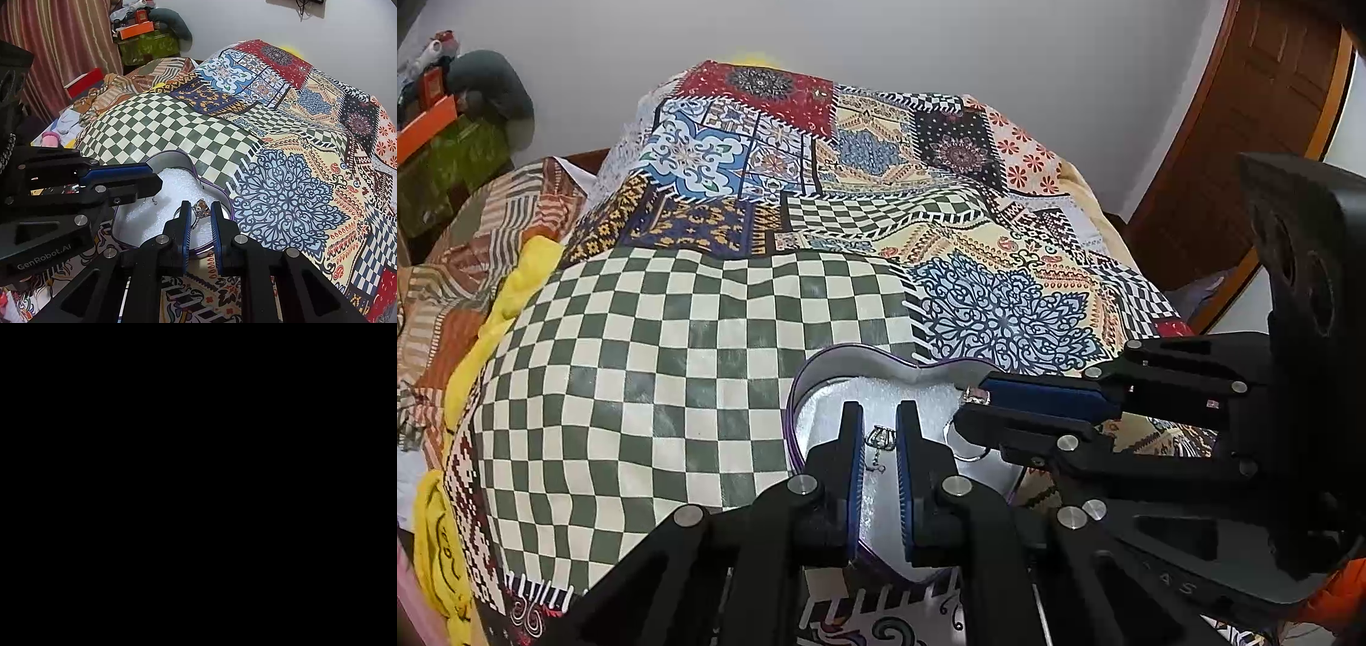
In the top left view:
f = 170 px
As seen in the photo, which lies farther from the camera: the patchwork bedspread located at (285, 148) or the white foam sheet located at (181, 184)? The patchwork bedspread.
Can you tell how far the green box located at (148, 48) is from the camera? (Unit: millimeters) Around 1150 mm.
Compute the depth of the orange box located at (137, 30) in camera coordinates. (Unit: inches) Around 38.7 in.
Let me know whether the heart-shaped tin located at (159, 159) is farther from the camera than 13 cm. Yes.
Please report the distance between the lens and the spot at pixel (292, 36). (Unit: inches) Around 31.1 in.
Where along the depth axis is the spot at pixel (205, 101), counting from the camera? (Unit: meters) Around 0.274 m.
